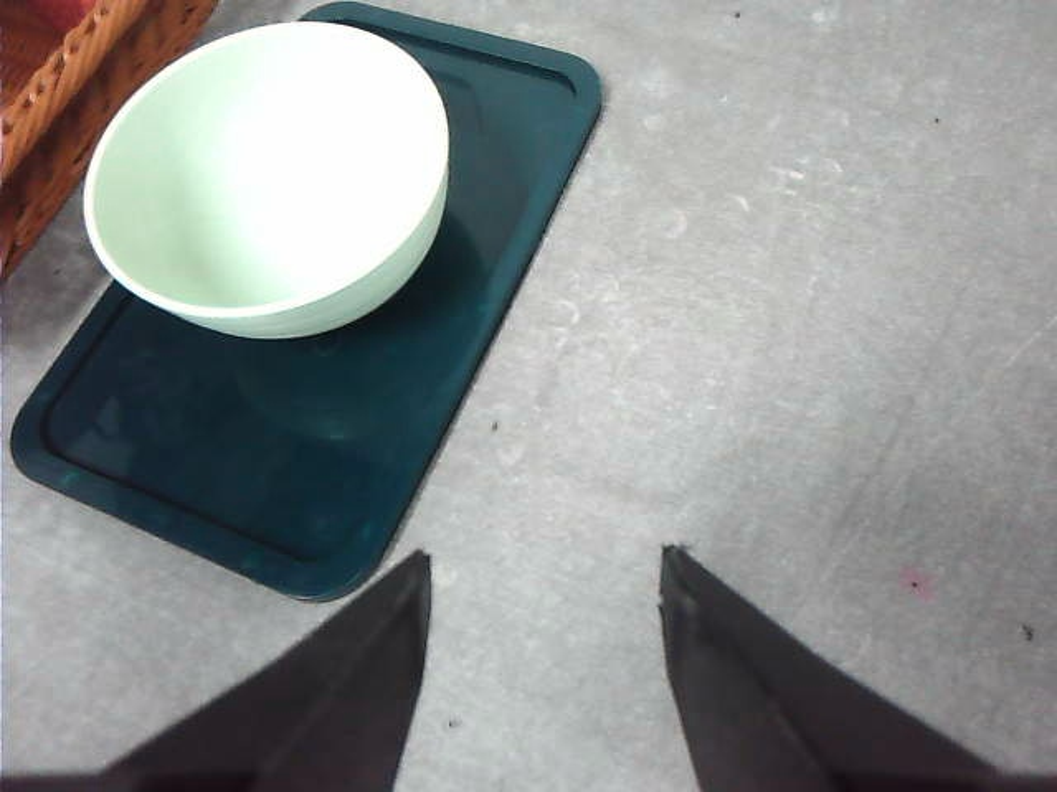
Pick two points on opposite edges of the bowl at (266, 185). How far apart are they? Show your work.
Real span ≈ 12.5 cm
Opposite edges: (86, 179), (446, 179)
Span in the image = 446 − 86 = 360 px
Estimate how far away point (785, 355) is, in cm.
29.5
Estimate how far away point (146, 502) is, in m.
0.28
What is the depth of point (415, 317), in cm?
31.1
